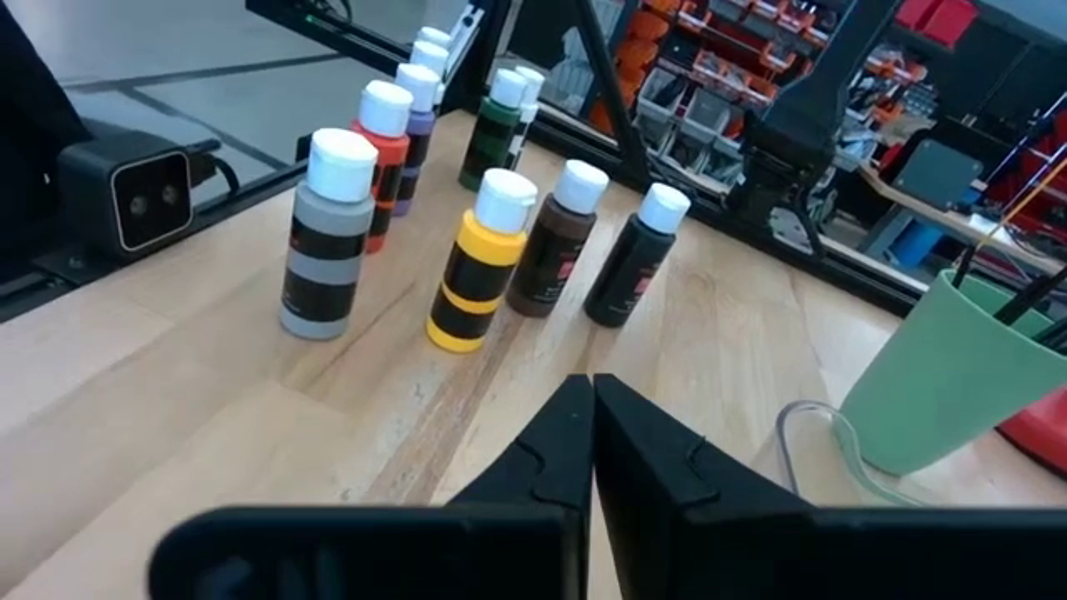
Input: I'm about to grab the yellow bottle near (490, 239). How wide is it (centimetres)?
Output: 3.0 centimetres
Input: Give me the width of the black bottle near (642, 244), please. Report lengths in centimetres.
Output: 3.1 centimetres
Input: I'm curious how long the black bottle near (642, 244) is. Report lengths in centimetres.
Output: 10.2 centimetres
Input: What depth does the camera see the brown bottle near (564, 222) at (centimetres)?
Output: 31.0 centimetres
